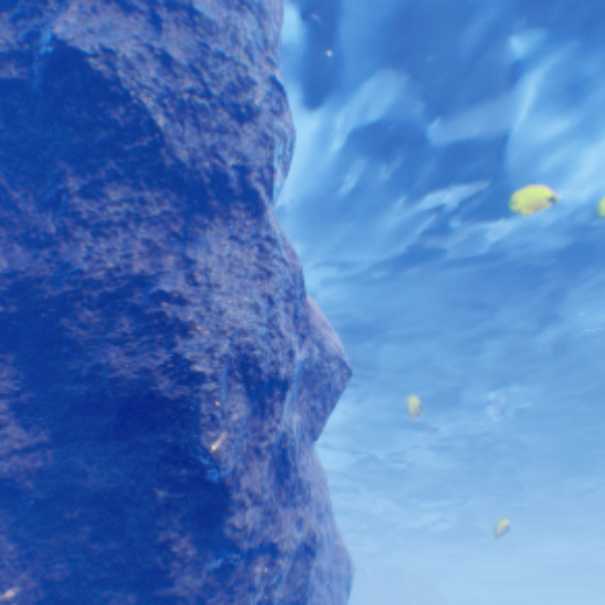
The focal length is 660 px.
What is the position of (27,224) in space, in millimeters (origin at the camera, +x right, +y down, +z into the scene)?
(-2858, -782, 6983)

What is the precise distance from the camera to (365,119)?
11322 mm

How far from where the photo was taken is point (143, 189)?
708 cm

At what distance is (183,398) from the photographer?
6.41 metres

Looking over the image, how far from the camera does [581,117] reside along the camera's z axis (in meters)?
11.0

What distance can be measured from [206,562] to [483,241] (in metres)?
9.38

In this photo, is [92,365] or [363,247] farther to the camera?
[363,247]

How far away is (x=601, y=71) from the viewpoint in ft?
33.7

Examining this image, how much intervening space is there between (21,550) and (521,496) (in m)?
26.1

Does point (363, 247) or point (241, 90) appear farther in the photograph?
point (363, 247)

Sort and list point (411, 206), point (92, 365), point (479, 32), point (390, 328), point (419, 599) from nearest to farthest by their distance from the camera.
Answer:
1. point (92, 365)
2. point (479, 32)
3. point (411, 206)
4. point (390, 328)
5. point (419, 599)

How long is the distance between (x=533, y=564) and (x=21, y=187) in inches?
1675

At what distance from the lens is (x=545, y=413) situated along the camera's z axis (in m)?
21.1

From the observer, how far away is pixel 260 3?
8021mm

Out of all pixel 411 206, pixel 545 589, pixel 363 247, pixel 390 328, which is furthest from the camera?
pixel 545 589

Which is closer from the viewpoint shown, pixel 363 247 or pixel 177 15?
pixel 177 15

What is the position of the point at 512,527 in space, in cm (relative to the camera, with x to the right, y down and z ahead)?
(1091, 1175, 3361)

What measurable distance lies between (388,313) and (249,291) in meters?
9.82

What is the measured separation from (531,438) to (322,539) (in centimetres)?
1401

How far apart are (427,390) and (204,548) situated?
14169mm

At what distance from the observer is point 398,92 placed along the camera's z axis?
10.8 metres

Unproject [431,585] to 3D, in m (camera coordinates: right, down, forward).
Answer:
(8.78, 19.24, 43.58)

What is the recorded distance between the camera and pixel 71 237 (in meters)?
6.87
